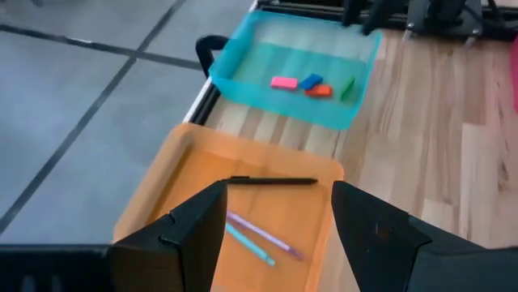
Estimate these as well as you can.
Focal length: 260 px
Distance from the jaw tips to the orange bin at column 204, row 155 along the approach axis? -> 12.4 inches
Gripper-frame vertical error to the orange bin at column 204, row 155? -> 4.2 inches down
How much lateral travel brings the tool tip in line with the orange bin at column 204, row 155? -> 4.2 inches left
